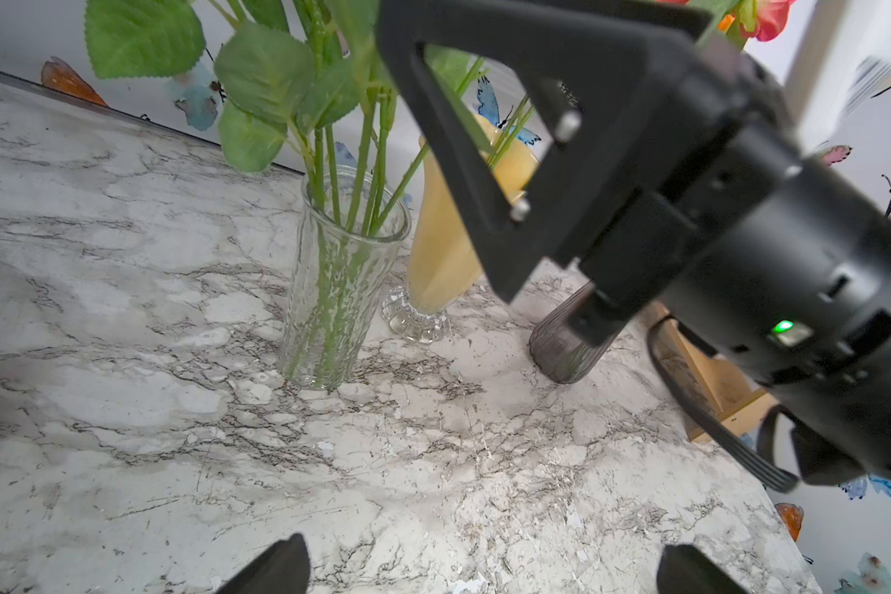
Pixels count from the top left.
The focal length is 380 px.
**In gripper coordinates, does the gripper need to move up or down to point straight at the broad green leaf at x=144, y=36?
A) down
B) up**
B)

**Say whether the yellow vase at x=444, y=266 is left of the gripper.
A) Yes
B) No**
A)

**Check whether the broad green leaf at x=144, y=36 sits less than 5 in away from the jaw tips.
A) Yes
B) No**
B)

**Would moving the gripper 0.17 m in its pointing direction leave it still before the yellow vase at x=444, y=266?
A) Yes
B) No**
A)

